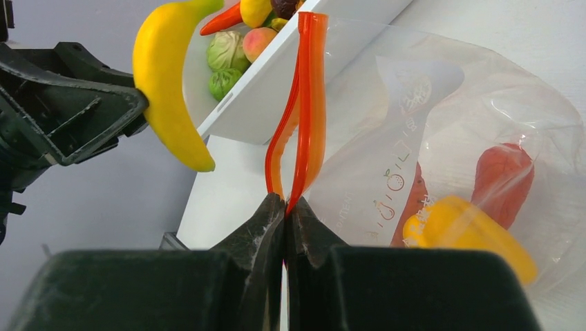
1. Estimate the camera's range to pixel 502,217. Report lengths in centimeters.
28.3 cm
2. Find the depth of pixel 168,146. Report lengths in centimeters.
25.4 cm
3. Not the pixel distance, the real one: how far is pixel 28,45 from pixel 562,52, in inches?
31.3 in
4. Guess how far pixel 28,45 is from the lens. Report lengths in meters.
0.539 m
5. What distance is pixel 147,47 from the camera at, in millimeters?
205 mm
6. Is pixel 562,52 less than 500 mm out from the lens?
yes
